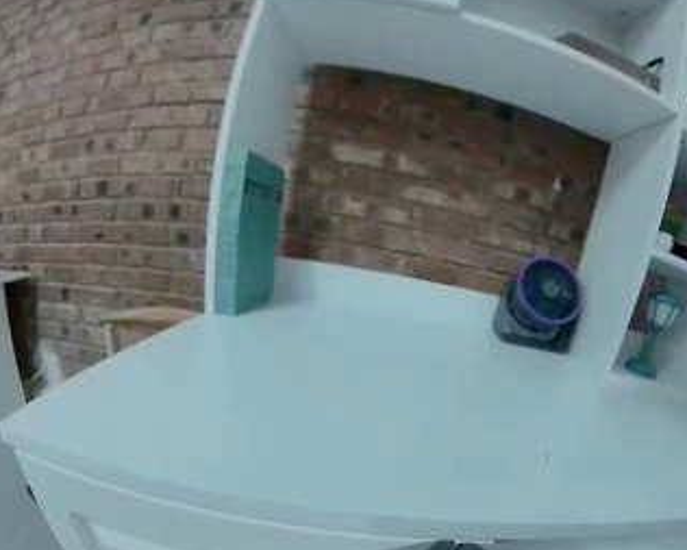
From the camera's point of view, which is nearer: the spot at pixel (x=394, y=429) or the spot at pixel (x=353, y=209)? -> the spot at pixel (x=394, y=429)
Is the separation between the spot at pixel (x=353, y=83) and the camera under 200 cm? -> yes
If you stretched a string from the spot at pixel (x=544, y=270) straight to the spot at pixel (x=633, y=366), how long would it be? -> 28.0 cm
What's the distance to the spot at pixel (x=544, y=270) from the camera position? -> 59.1 cm
Work out which of the spot at pixel (x=490, y=220) and the spot at pixel (x=533, y=81) is closer to the camera. -> the spot at pixel (x=533, y=81)
Is the gap between the camera and the spot at pixel (x=633, y=366) smaller than 99 cm? -> yes
